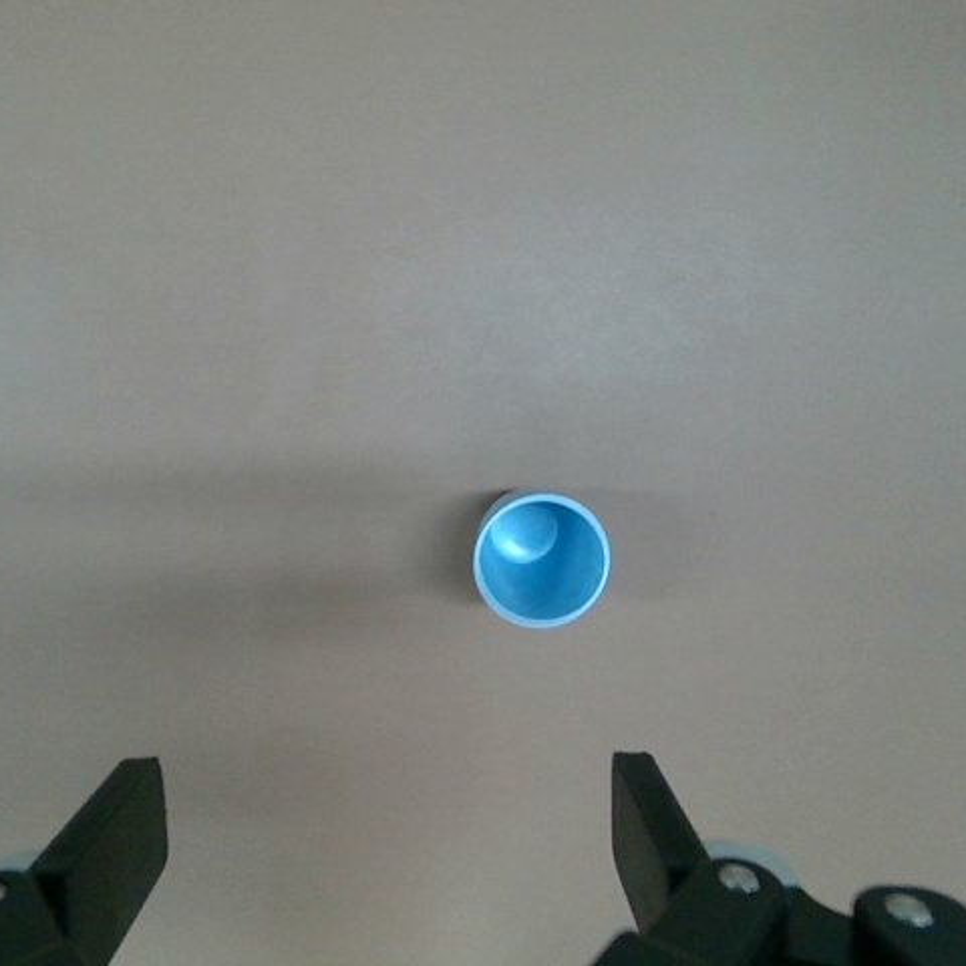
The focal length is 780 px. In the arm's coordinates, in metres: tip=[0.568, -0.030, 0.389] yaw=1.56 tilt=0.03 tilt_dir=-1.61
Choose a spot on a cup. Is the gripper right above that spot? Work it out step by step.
Cup: at (540, 544)
Spot straight below the gripper: (434, 505)
Error right in the image ≈ 0.074 m
Error up in the image ≈ -0.026 m
Image right, in the arm's axes = (cos(yaw), sin(yaw)) = (cos(1.56), sin(1.56)) = (0.011, 1.000)
Image up, in the arm's axes = (-sin(yaw), cos(yaw)) = (-1.000, 0.011)
Move = error right * image right + error up * image up = 0.074 * (0.011, 1.000) + (-0.026) * (-1.000, 0.011) = (0.027, 0.074) m
Goal = tip + move = (0.568, -0.030) + (0.027, 0.074) = (0.595, 0.044) m
Distance to move = sqrt(0.027^2 + 0.074^2) = 0.079 m
Lined up (within 0.02 m)? 0.079 >= 0.02, so no
